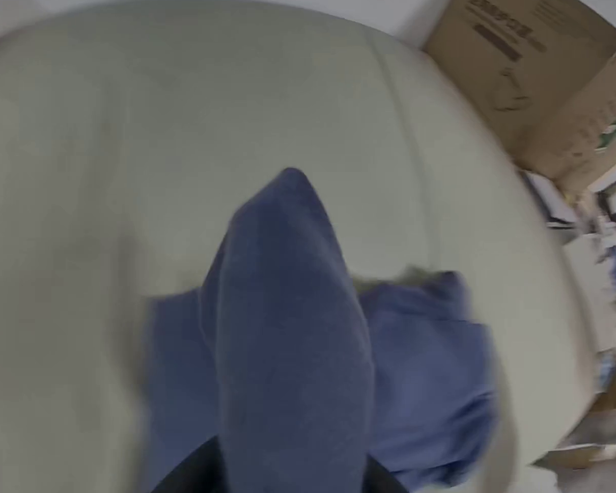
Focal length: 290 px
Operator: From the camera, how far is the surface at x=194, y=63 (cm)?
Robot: Its depth is about 36 centimeters.
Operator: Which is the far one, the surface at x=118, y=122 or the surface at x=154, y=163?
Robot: The surface at x=118, y=122 is farther.
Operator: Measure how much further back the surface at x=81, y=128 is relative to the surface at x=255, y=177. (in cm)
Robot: Estimated 9 centimeters.
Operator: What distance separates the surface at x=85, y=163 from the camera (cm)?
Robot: It's roughly 31 centimeters from the lens.
